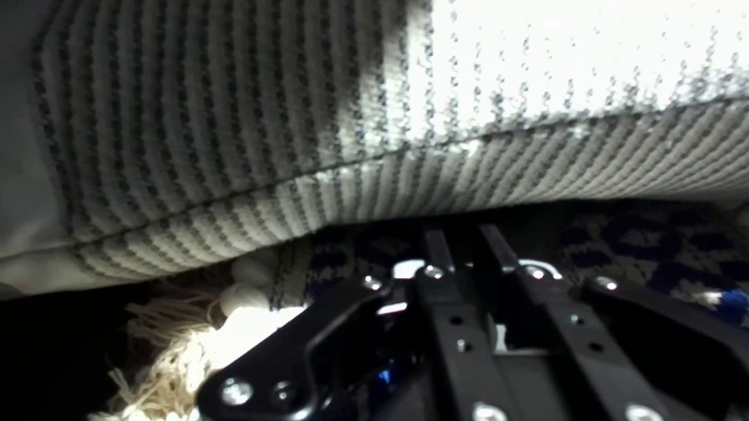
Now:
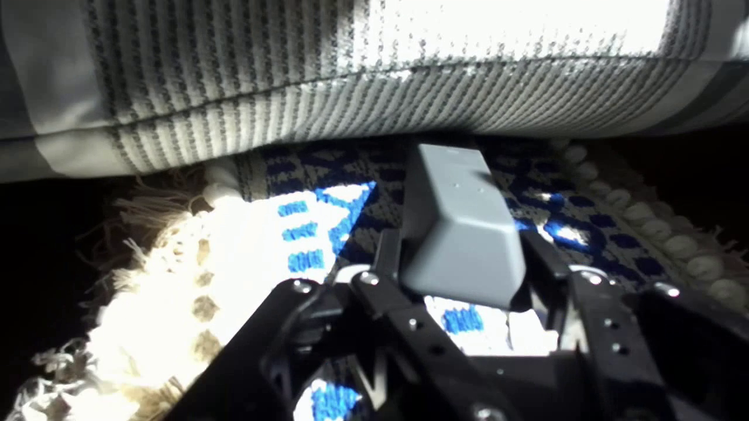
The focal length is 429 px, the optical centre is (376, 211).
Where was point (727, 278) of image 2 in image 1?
out of view
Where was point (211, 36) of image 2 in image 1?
[185, 121]
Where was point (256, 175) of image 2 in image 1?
[297, 267]
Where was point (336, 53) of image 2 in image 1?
[362, 127]
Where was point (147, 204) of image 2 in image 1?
[162, 309]
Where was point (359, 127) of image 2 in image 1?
[421, 208]
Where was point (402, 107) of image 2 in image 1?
[477, 183]
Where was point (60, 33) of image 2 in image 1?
[3, 136]
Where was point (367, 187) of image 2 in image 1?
hidden
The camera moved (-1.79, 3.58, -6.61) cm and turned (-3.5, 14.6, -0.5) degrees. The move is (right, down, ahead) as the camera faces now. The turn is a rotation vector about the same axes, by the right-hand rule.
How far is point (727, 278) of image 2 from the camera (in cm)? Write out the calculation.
In image 1: out of view, so can't triangulate
Estimated depth: about 25.0 cm
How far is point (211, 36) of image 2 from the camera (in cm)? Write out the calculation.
In image 1: (185, 121)
Lens distortion: small
With the camera's turn undone = (185, 121) rotated by (3.5, -14.6, 0.5) degrees = (30, 73)
Disparity in x = 30 - 211 = -181 px
Pixels from centre = 30 - 376 = -346 px
Depth = (focal length * move right - pixels from centre * move ahead) / disparity = (429 * (-1.79) - (-346) * (-6.61)) / (-181) = (-767.91 - 2287.06) / (-181) = -3054.97 / (-181) = 16.9 cm
